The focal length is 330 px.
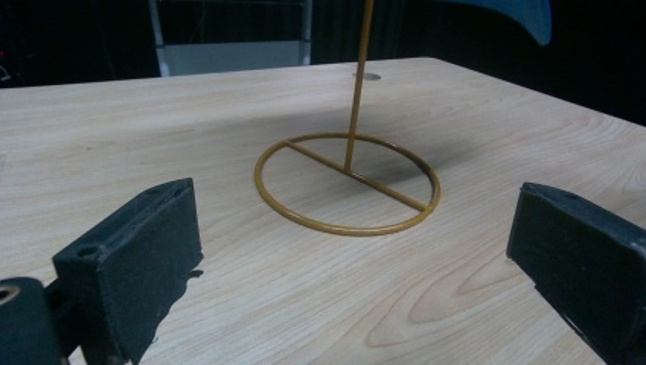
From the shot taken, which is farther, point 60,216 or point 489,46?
point 489,46

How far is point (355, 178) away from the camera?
0.948 feet

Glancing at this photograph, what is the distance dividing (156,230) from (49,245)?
0.19 metres

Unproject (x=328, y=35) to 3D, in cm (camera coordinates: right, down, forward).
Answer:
(3.6, -105.3, 235.5)

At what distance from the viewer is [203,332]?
16.3 cm

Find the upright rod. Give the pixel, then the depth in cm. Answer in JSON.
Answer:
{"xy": [358, 84], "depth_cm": 24.8}

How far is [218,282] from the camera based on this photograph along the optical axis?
0.618ft

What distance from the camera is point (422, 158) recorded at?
1.087 ft

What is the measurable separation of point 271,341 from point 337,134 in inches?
9.38

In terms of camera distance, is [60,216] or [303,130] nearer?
[60,216]

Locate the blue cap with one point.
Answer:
[526, 15]

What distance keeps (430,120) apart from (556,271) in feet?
1.21

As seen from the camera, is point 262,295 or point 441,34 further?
point 441,34

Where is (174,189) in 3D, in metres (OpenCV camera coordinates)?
(-0.037, 0.002, 0.082)

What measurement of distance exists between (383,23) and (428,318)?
2663 millimetres

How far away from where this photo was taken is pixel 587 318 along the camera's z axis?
6.7 cm

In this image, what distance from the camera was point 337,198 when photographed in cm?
26.3

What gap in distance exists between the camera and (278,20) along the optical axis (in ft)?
6.19

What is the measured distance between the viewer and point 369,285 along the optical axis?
0.637 ft
